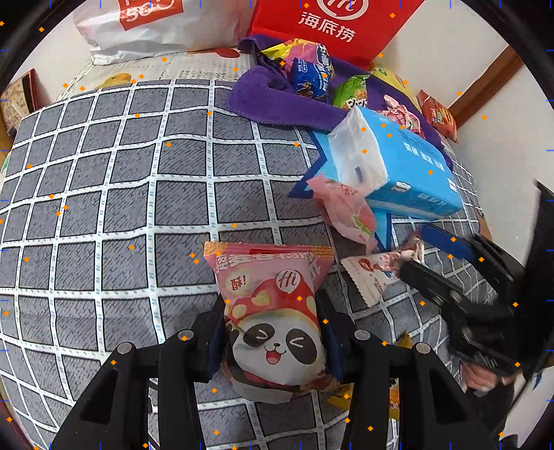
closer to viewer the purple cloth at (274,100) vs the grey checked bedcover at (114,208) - The grey checked bedcover.
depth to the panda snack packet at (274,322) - 0.08 metres.
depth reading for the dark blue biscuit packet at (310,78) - 0.16 metres.
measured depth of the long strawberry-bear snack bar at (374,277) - 0.13 metres.
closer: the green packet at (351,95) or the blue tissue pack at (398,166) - The blue tissue pack.
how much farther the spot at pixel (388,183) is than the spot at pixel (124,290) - 0.03 metres.
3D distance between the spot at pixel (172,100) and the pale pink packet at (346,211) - 0.19 metres.
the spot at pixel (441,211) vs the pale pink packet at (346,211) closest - The pale pink packet at (346,211).
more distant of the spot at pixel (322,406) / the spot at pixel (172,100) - The spot at pixel (172,100).
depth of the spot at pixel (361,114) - 0.15 metres.
